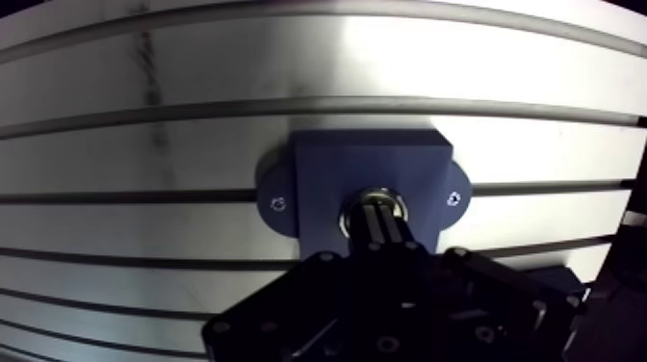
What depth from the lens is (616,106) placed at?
17.7 cm

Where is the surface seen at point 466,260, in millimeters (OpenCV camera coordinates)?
(57, 27, 124)

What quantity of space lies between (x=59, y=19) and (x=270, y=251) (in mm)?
186

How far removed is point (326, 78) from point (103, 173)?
14.1 cm

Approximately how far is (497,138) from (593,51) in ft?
0.289

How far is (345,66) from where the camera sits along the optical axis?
0.565ft

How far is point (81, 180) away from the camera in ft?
0.649

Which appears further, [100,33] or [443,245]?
[443,245]

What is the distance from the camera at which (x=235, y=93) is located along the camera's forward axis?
0.583 ft

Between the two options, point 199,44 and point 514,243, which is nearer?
point 199,44

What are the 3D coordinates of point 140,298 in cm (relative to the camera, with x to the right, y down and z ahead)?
(-12.5, 8.4, 24.3)

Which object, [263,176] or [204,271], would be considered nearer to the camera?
[263,176]

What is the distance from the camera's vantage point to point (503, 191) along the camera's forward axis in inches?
8.23

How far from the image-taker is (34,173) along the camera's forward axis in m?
0.195

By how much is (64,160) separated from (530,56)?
27.8cm

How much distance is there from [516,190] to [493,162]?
0.033 metres

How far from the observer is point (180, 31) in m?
0.162

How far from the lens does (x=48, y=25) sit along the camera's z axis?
15.4cm

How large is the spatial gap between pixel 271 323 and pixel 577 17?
0.220 m

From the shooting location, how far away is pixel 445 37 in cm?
16.5

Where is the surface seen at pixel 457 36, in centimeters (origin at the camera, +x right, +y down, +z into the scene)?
(7.4, -7.5, 16.4)
